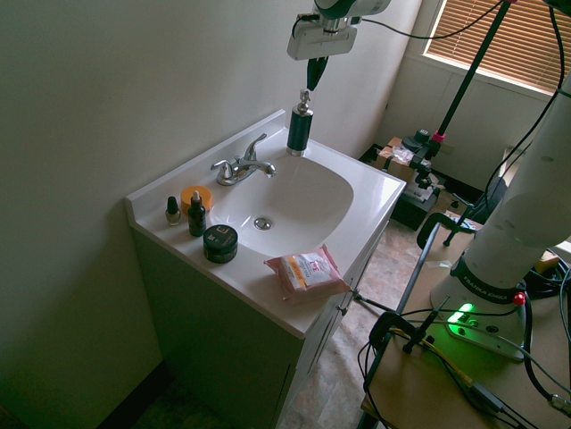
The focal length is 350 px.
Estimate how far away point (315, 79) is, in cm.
94.7
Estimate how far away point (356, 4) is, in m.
0.685
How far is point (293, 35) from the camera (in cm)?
81.6
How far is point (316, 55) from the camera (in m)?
0.882
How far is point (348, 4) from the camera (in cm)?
66.4
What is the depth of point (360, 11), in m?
0.715
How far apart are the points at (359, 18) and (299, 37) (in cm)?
17.6
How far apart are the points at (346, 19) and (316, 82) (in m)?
0.175
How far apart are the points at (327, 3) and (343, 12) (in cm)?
3.6
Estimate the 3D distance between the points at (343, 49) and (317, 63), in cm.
8.5
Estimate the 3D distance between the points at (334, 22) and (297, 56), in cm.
11.0
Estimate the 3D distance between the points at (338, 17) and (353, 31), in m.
0.224
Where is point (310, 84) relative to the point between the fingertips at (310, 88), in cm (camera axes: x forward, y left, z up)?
-1.9, 0.1, 0.3
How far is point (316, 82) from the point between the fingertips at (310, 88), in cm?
2.4
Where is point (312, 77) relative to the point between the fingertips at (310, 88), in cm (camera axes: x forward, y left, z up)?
-3.9, -0.2, 1.4
